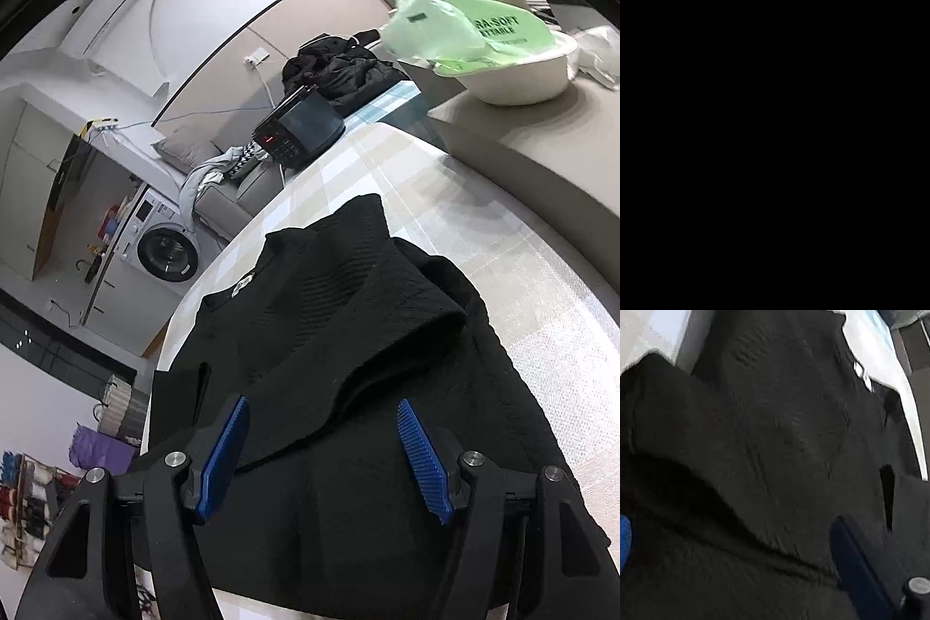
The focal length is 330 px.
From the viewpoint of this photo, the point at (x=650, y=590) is 14 cm away.
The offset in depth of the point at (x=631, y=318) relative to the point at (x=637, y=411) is 4 cm.
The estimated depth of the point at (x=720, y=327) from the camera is 22 cm.
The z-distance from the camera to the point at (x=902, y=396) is 66 cm.
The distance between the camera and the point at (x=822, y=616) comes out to 23 cm.
